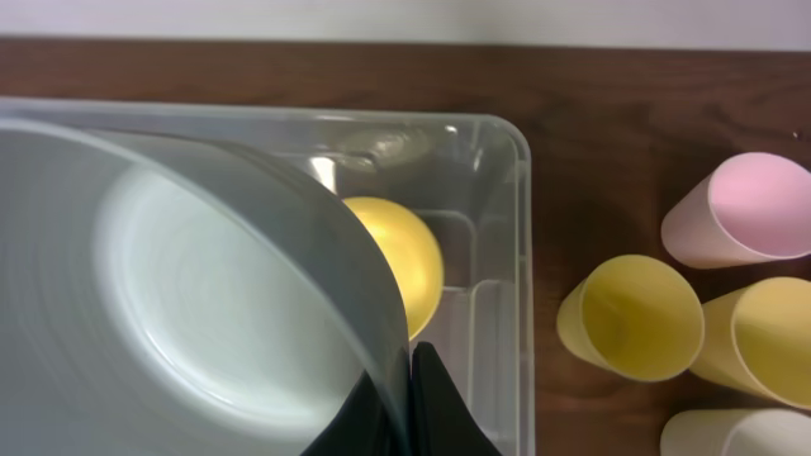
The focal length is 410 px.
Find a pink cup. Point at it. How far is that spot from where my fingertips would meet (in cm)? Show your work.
Where the fingertips would meet: pixel (400, 377), depth ≈ 9.5 cm
Pink cup: pixel (739, 222), depth ≈ 31.0 cm
Ahead = object depth − fingertip depth = 31.0 − 9.5 = 21.5 cm
Right of the fingertips ≈ 25.7 cm
Down from the fingertips ≈ -3.8 cm
Distance = √(ahead² + right² + down²) = √(21.5² + 25.7² + (-3.8)²) = 33.7 cm
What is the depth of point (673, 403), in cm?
31.6
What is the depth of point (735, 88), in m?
0.40
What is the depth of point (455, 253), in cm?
35.8
